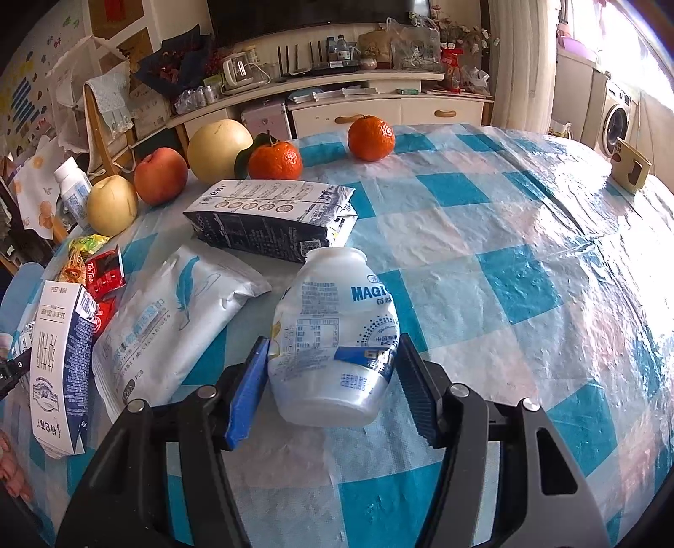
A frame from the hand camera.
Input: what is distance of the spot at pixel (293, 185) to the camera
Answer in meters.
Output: 0.187 metres
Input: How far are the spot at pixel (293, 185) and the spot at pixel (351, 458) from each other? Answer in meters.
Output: 0.180 metres
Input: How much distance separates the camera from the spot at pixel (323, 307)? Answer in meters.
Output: 0.115 metres
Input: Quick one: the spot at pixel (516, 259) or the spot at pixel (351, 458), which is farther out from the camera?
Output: the spot at pixel (516, 259)
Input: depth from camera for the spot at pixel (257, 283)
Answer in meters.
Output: 0.156 metres
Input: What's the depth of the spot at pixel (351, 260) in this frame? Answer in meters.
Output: 0.133 metres
